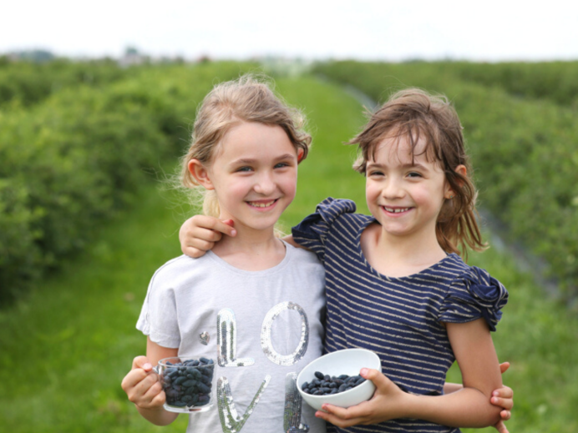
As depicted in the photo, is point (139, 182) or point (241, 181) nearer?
point (241, 181)

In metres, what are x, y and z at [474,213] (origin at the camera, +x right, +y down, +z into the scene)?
(0.54, -0.01, 2.04)

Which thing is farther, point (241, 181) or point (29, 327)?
point (29, 327)

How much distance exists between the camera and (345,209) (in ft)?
6.91

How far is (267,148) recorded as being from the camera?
1.82 metres

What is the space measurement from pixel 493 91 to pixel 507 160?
17.4 feet

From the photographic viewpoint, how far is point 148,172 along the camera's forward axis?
9546 mm

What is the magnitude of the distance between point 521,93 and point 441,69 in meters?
3.37

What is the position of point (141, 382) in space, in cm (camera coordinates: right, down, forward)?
(-35, 39, 163)

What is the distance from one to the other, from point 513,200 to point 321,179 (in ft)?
13.3

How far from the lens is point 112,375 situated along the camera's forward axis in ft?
14.6

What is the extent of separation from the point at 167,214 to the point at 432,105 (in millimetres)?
7051

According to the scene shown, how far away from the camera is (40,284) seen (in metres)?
6.08

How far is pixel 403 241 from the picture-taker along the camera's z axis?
6.18 feet

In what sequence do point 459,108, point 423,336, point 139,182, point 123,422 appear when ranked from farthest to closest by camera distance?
point 459,108
point 139,182
point 123,422
point 423,336

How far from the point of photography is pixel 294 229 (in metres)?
2.07

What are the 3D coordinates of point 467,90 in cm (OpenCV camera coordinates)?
(318, -225, 1254)

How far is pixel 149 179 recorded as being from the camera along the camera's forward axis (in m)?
10.3

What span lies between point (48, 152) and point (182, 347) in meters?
5.29

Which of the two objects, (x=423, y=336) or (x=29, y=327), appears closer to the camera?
(x=423, y=336)

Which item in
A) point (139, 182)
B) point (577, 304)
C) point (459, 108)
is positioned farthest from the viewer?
point (459, 108)

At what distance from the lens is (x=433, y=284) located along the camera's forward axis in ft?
5.77

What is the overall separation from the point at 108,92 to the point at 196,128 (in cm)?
984
